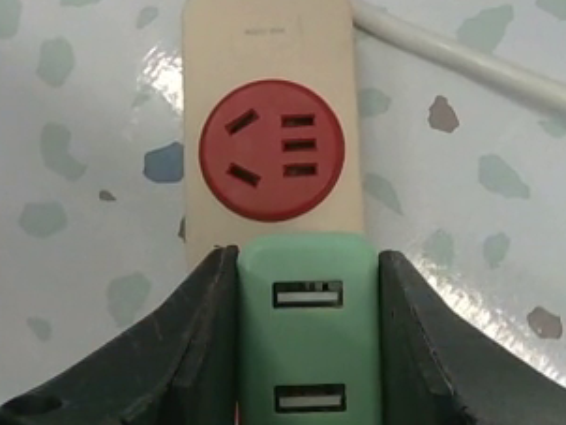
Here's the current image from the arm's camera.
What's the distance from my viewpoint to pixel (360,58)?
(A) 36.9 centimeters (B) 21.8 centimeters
B
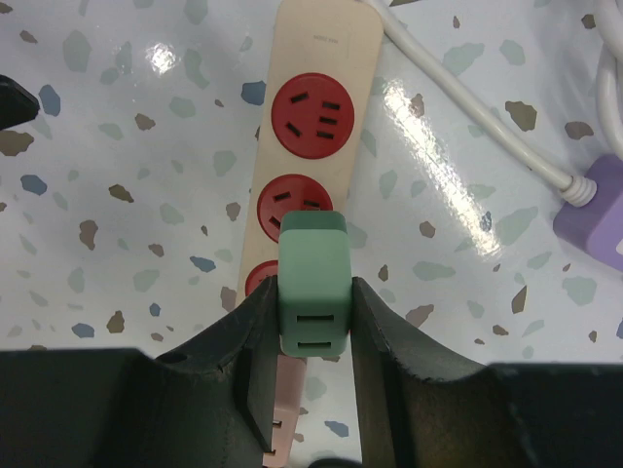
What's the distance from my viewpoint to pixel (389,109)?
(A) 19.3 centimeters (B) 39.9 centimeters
A
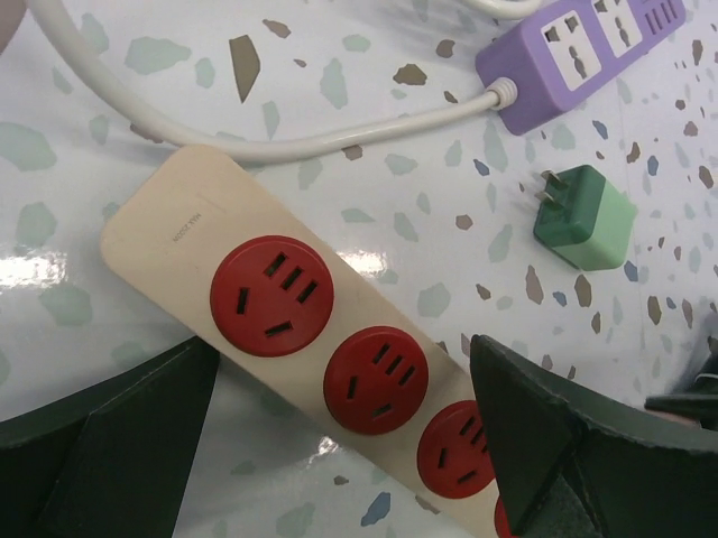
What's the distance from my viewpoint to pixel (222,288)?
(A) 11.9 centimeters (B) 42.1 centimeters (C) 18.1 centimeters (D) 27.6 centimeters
A
